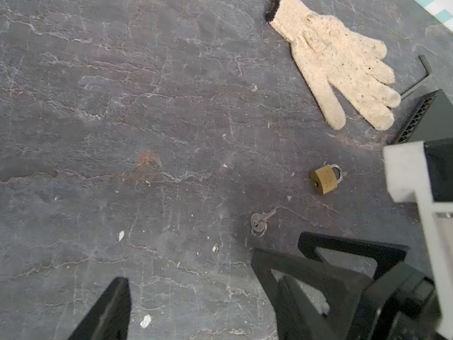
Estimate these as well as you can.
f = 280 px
Looking down the gripper's axis, the fingertips are behind the cream knitted glove at pixel (334, 63) by 30.0 centimeters.
The left/right displacement of the cream knitted glove at pixel (334, 63) relative to the tool tip is 17.6 centimeters right.
